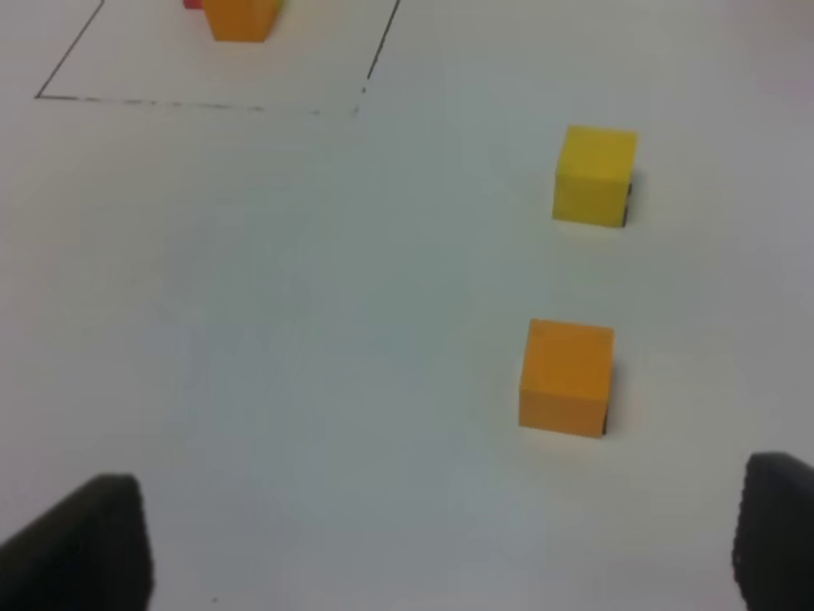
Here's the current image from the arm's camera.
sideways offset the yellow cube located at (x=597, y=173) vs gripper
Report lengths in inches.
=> 4.0 to the right
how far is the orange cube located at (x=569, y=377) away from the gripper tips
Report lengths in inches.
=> 9.2
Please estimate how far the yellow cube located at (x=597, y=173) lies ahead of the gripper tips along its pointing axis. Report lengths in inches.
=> 12.5
